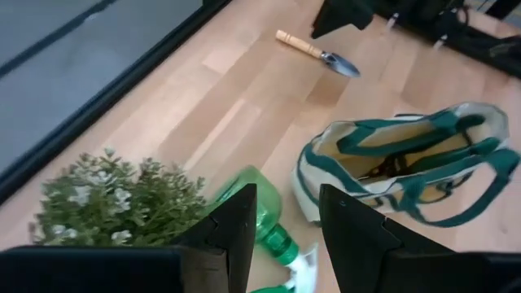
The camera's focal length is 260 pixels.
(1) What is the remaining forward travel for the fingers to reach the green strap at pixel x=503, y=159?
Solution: 13.2 centimetres
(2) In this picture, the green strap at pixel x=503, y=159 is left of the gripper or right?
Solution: right
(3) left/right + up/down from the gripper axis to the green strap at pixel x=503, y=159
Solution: 21.6 centimetres to the right; 3.7 centimetres down
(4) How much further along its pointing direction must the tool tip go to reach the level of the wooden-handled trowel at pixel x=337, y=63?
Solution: 42.6 centimetres
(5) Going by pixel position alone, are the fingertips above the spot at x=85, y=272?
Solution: yes
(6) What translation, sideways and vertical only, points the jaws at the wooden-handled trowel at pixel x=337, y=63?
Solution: 12.9 centimetres to the right; 3.7 centimetres up
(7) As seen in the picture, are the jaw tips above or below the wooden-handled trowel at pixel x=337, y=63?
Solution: below
